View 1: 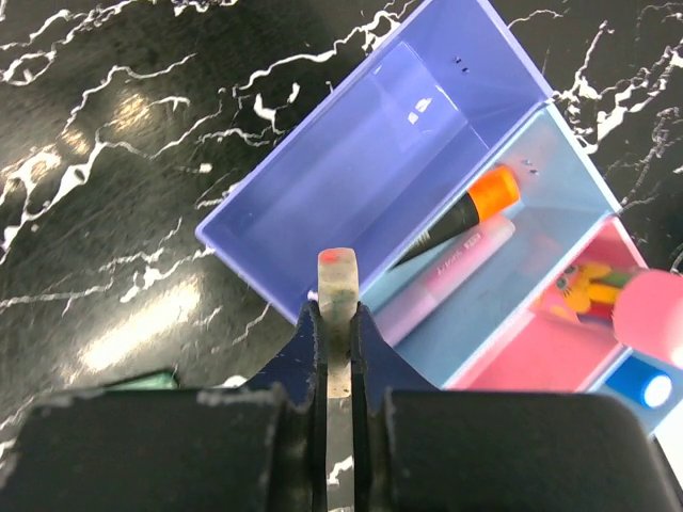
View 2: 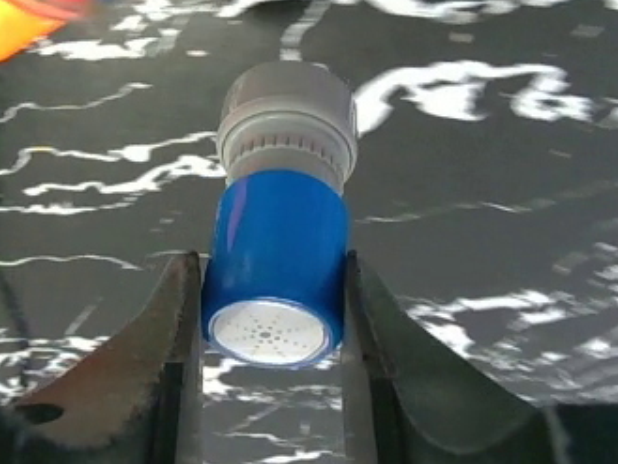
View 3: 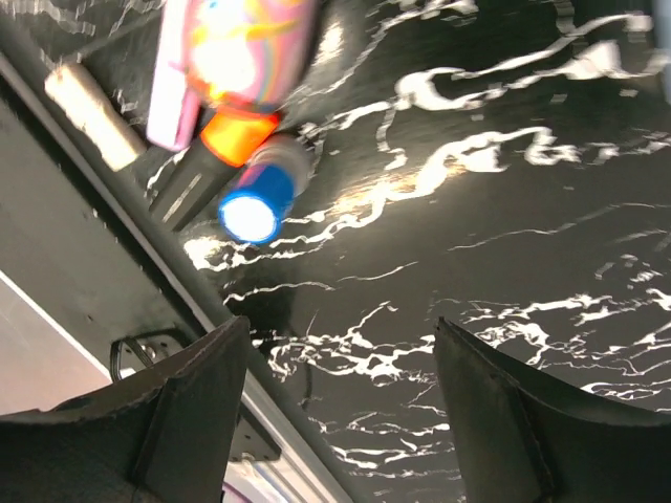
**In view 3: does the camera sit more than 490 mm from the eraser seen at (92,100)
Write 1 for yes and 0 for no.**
0

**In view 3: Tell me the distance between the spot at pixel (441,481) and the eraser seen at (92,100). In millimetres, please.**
About 464 mm

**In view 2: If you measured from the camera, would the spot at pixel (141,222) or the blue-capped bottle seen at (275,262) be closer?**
The blue-capped bottle seen at (275,262)

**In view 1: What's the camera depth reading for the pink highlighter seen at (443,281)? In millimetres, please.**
About 268 mm

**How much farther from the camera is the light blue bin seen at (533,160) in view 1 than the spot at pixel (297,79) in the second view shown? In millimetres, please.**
95 mm

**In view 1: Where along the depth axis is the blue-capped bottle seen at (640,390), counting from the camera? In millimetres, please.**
About 273 mm

